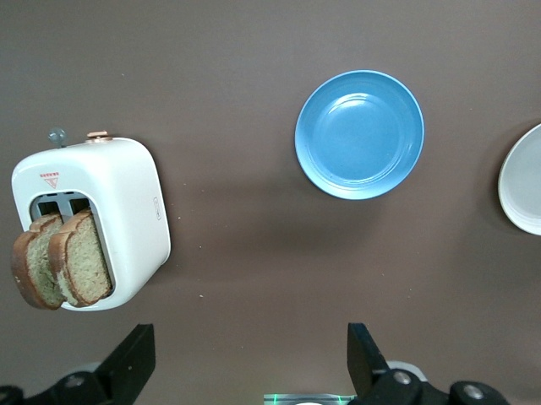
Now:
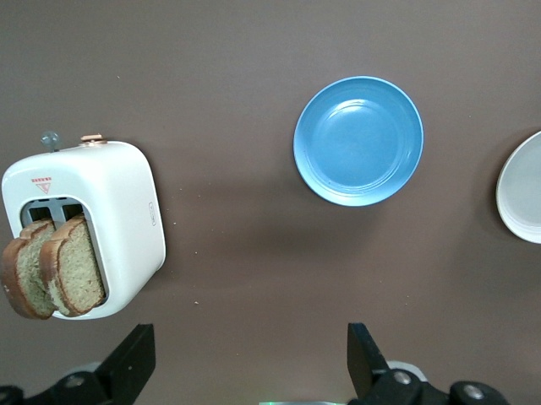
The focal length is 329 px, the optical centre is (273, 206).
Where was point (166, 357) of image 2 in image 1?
[172, 349]
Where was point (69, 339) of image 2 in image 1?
[78, 332]
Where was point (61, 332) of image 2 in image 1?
[69, 324]
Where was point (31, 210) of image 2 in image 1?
[40, 204]
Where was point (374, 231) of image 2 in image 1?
[375, 224]
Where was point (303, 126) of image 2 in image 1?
[304, 121]
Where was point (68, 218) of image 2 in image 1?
[75, 212]
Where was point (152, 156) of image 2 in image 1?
[156, 152]
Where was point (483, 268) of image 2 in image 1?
[486, 261]
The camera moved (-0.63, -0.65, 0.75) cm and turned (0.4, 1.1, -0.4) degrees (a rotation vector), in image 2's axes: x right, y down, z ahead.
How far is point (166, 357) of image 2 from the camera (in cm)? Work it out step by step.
In image 1: (172, 349)
Lens distortion: small
Corrected for the turn = (172, 349) rotated by (-0.4, -1.1, 0.4) degrees = (164, 352)
Parallax in y = 352 - 357 = -5 px, too small to triangulate
Depth ≈ 64.6 cm
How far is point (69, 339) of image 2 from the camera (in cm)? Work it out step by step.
In image 1: (78, 332)
Lens distortion: small
Corrected for the turn = (78, 332) rotated by (-0.4, -1.1, 0.4) degrees = (68, 335)
Parallax in y = 335 - 339 = -4 px, too small to triangulate
Depth ≈ 63.8 cm
